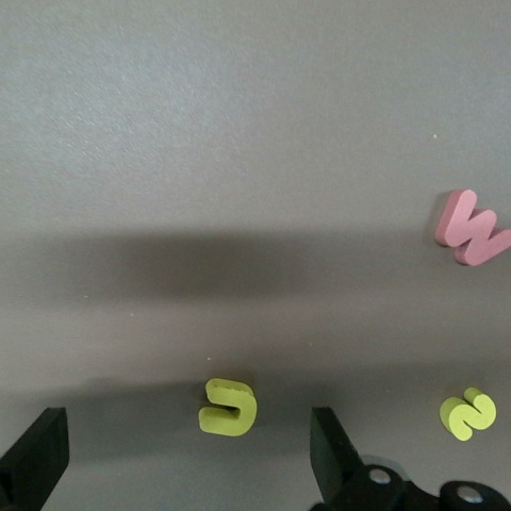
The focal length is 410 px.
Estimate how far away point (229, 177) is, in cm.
17.2
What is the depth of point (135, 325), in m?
0.180
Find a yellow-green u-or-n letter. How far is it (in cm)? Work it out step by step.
Location: (227, 408)
Endpoints: (224, 436), (233, 380)
Size in the image = √((233 − 224)² + (436 − 380)²) = 57 px
Real size ≈ 2.6 cm
Distance from the camera = focal length × real size ÷ size in the image = 410 × 2.6 ÷ 57 = 18.7 cm
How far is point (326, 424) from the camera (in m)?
0.133
